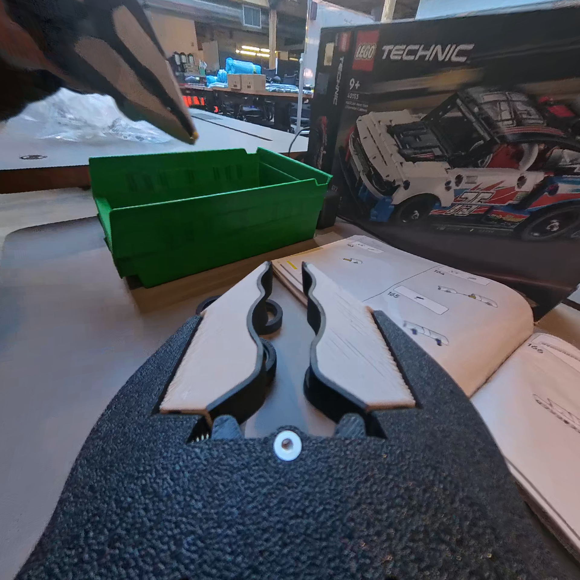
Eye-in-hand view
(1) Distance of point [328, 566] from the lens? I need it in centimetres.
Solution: 3.7
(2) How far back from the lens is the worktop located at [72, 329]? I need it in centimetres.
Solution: 24.1
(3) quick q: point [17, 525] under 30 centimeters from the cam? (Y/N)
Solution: Y
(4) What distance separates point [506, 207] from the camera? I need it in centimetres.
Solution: 27.8
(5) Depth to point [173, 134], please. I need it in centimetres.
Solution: 24.7
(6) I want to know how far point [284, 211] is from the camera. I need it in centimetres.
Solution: 33.9
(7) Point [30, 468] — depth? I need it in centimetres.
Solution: 15.6
